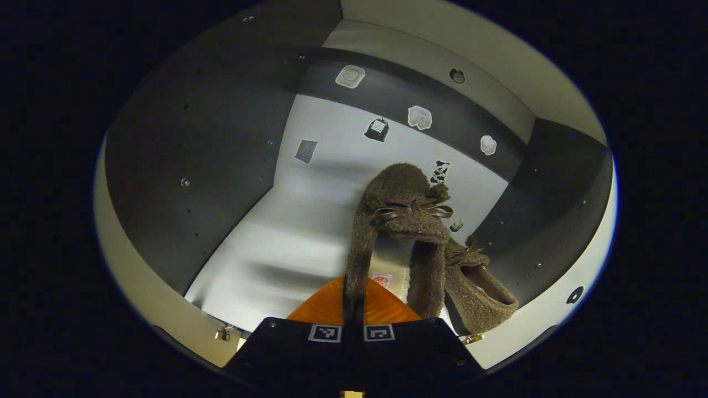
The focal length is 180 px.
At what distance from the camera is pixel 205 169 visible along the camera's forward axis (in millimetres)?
105

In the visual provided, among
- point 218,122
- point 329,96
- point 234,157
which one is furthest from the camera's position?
point 329,96

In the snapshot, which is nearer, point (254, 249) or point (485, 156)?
point (254, 249)

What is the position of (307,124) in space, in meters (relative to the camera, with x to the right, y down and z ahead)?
(-0.077, -0.141, 0.256)

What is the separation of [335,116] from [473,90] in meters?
0.256

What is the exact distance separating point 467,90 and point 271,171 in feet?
1.257

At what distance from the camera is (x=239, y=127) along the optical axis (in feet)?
0.430

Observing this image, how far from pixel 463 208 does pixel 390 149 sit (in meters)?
0.234

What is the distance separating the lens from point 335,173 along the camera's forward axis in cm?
30.6

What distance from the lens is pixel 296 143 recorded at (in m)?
0.273

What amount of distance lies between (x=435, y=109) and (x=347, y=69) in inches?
6.28

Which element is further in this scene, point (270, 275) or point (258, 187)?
point (258, 187)

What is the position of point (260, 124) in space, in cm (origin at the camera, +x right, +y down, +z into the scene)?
(-11.2, -10.3, 16.9)

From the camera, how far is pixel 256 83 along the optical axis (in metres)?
0.113

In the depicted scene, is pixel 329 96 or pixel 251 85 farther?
pixel 329 96

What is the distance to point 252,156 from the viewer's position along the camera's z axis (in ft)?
0.617

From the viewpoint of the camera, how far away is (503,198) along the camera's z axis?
319mm

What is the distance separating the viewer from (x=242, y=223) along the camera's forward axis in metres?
0.202

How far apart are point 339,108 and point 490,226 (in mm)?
435

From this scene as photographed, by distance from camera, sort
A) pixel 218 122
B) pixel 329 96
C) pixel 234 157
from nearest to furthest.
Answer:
pixel 218 122 < pixel 234 157 < pixel 329 96

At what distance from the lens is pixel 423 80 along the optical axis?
0.206 meters

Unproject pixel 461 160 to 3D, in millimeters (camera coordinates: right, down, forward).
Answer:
(202, -88, 286)

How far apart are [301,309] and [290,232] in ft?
0.518
